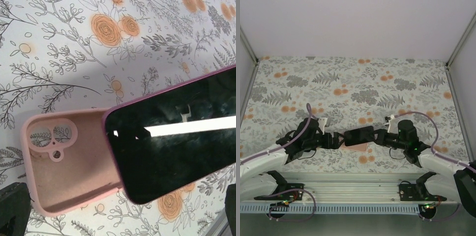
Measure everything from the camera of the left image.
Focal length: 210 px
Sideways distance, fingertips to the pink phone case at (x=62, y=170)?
5.2 cm left to line up with the pink phone case at (x=62, y=170).

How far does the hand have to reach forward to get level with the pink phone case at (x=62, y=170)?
That'd be 6.3 cm.

